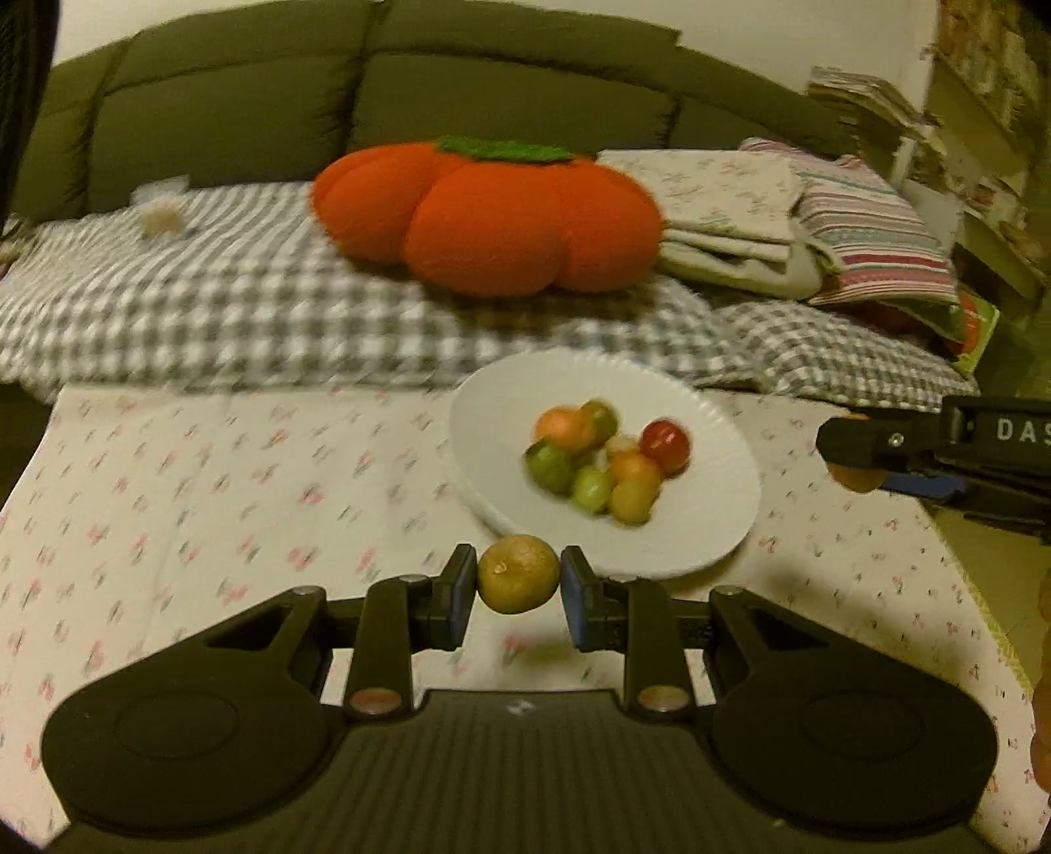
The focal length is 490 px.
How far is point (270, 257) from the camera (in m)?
0.395
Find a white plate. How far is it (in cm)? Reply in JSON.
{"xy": [706, 508], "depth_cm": 29.8}
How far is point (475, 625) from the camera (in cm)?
24.2
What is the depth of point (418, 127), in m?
0.716
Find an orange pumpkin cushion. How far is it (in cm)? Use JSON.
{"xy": [501, 217], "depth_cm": 35.4}
